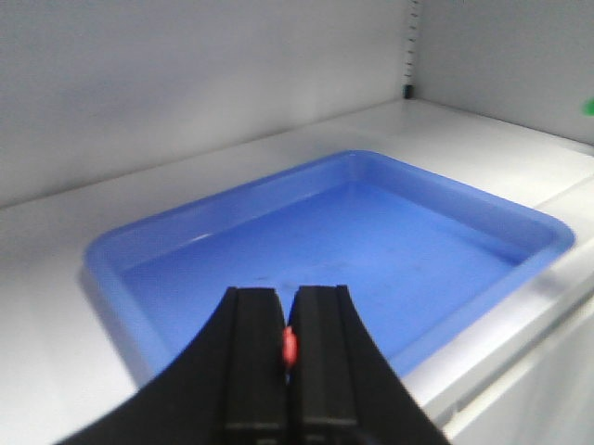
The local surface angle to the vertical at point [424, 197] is 18°.
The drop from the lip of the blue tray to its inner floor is 30 millimetres.
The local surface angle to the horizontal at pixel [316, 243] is 1°.
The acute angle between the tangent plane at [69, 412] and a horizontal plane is 0°.
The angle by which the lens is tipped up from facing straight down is 59°.
